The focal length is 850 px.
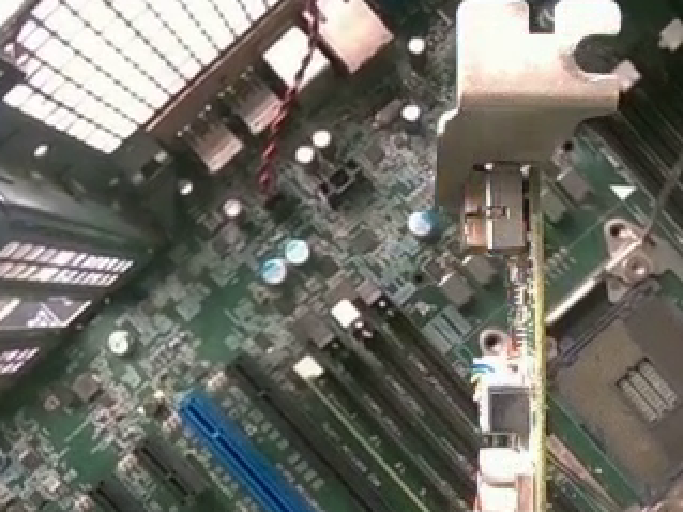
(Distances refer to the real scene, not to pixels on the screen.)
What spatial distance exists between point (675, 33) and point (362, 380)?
14.9cm

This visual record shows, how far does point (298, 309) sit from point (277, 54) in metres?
0.081

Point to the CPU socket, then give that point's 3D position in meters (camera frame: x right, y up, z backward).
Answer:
(658,390), at (0.106, -0.045, -0.270)

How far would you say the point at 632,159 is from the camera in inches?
10.91

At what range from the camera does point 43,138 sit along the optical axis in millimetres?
221

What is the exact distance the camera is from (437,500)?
27.3 cm

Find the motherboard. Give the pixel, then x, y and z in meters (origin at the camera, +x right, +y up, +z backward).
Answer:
(281, 363), at (-0.019, -0.036, -0.284)

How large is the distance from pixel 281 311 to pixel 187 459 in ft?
0.193

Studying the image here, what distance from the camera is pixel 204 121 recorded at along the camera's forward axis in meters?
0.277

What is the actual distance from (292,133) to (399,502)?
12.7 cm

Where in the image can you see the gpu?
[506, 450]

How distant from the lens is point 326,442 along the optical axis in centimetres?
27.6

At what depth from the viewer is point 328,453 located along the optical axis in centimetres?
27.3

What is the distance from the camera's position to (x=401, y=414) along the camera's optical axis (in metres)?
0.275

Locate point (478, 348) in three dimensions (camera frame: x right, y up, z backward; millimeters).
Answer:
(46, -31, -279)

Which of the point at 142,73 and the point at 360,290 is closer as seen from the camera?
the point at 142,73

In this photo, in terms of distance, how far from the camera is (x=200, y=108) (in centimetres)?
27.3

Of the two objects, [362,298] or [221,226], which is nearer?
[362,298]

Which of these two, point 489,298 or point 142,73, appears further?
point 489,298

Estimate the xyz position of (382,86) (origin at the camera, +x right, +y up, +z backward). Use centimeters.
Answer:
(1.4, 5.6, -28.8)
